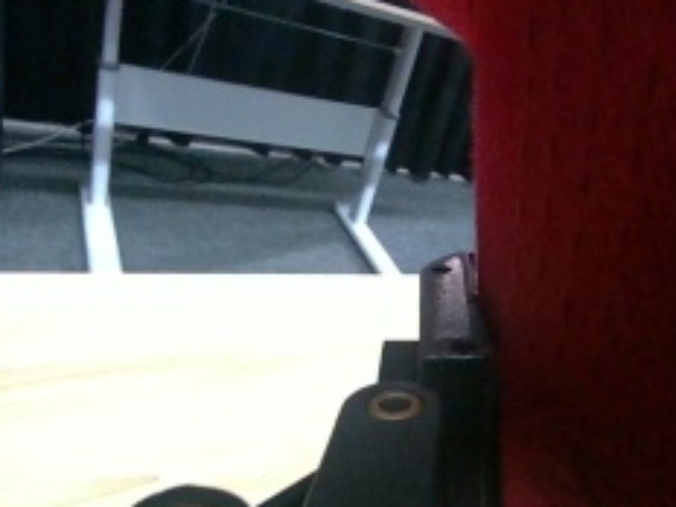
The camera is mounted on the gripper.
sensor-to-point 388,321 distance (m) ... 0.53
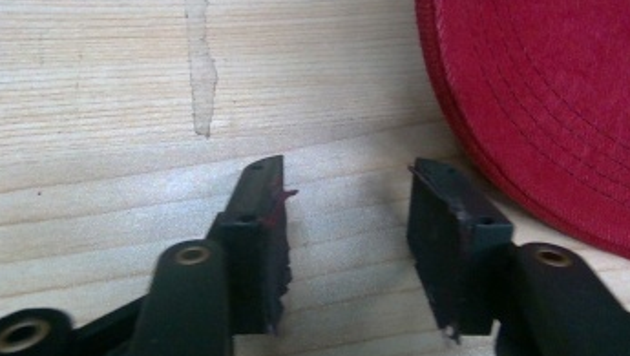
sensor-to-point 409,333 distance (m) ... 0.10
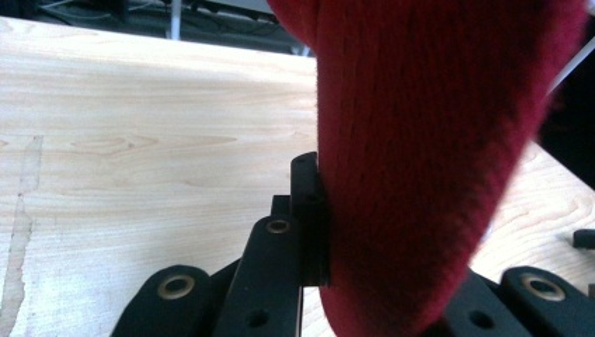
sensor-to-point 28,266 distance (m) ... 0.17
